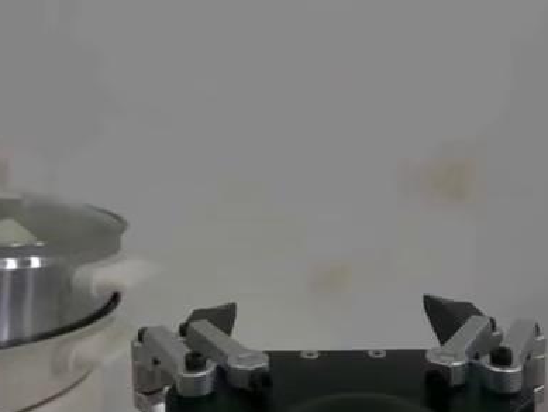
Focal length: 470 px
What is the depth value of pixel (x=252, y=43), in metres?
Approximately 0.68 m
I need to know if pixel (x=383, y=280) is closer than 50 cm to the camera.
Nope
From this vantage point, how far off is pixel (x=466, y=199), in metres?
Approximately 0.64 m
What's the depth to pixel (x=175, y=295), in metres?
Approximately 0.73 m
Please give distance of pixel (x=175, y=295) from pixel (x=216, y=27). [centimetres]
Approximately 41 cm
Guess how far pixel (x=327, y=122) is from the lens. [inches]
Approximately 26 in
